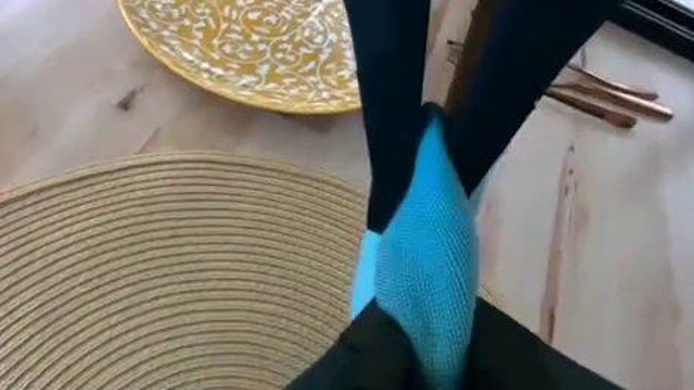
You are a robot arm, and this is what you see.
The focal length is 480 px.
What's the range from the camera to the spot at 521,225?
I'd estimate 31.6cm.

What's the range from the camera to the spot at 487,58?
I'd estimate 7.3cm.

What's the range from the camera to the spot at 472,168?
I'd estimate 8.4cm.

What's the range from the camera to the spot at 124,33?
I'd estimate 33.1cm.

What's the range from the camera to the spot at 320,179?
I'd estimate 29.9cm.

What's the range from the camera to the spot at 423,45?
I'd estimate 7.5cm.

